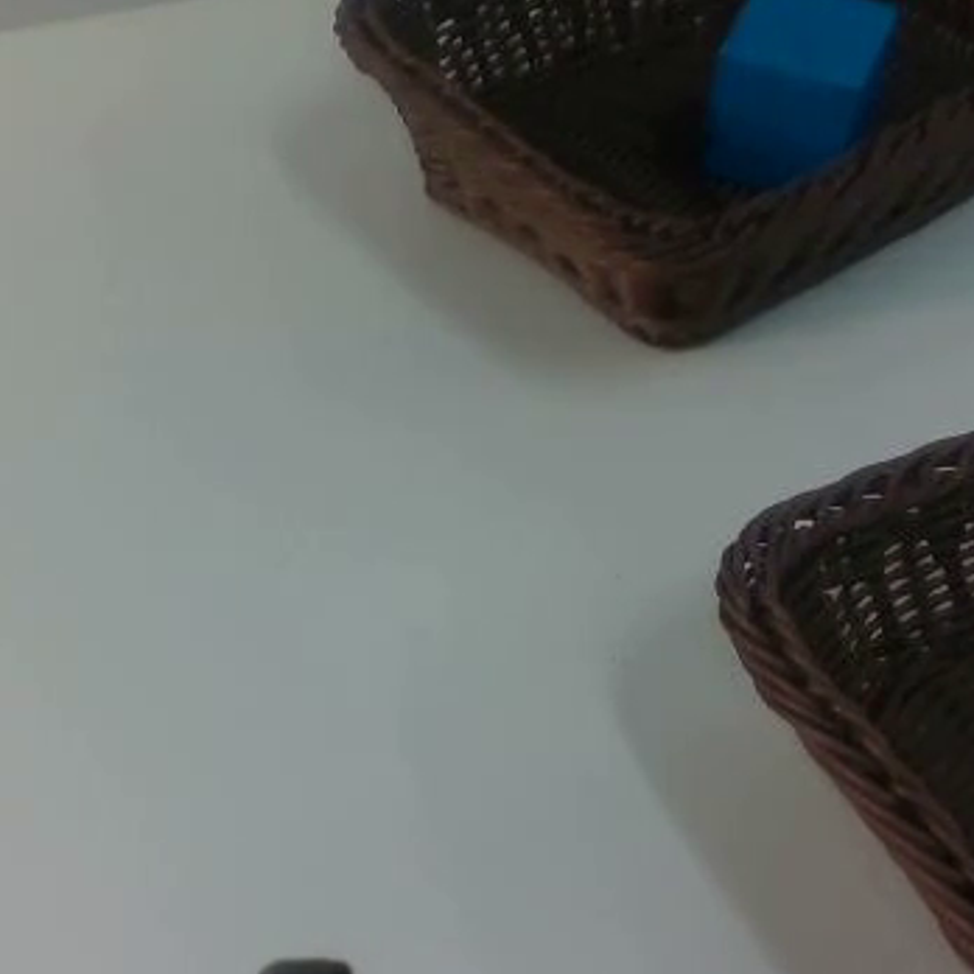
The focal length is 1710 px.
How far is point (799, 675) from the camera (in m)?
0.416
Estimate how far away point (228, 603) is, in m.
0.519
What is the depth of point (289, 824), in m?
0.466
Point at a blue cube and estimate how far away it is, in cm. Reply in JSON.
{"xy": [799, 76], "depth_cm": 57.0}
